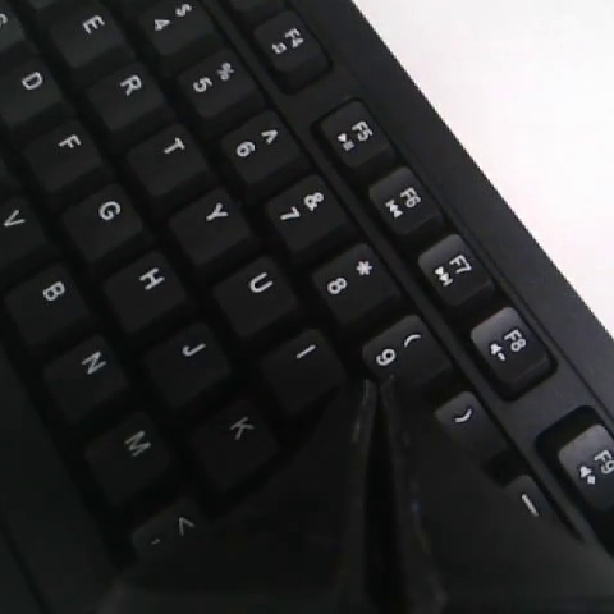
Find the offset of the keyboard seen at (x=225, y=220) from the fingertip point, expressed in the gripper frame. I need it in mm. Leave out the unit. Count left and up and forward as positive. [33, 37, 37]
